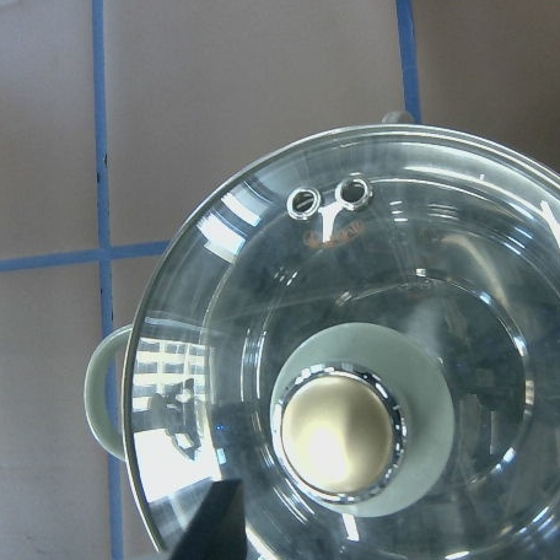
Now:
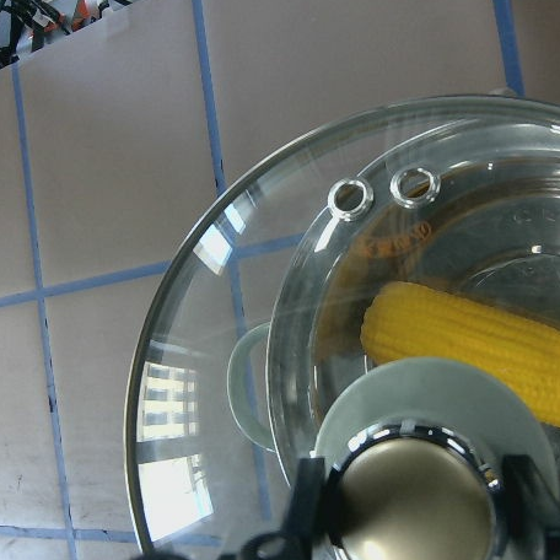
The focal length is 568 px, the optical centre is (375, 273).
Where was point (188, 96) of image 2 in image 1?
[77, 83]
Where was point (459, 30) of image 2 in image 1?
[365, 56]
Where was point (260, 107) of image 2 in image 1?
[156, 105]
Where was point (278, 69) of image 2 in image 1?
[178, 68]
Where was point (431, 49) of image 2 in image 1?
[337, 71]
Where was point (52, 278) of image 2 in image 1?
out of view
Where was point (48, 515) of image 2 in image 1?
out of view
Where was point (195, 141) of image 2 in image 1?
[80, 132]
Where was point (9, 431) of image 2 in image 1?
out of view
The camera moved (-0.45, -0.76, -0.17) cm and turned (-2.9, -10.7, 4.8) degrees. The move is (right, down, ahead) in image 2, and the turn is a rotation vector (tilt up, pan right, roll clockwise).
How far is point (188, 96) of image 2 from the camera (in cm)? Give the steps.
Match in image 1: (77, 83)
Lens distortion: small
With the camera's turn undone = (77, 83) rotated by (2.9, 10.7, -4.8) degrees = (183, 87)
Disparity in y = 87 - 96 = -9 px, too small to triangulate
Estimated depth ≈ 48.2 cm
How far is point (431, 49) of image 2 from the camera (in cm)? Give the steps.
Match in image 1: (337, 71)
Lens distortion: small
With the camera's turn undone = (337, 71) rotated by (2.9, 10.7, -4.8) degrees = (425, 37)
Disparity in y = 37 - 49 = -12 px
Pixels from centre = 37 - 273 = -236 px
Depth = (focal length · move down - pixels from centre · move ahead) / disparity = (568 · (-0.76) - (-236) · (-0.17)) / (-12) = (-431.68 - 40.12) / (-12) = -471.8 / (-12) = 39.3 cm
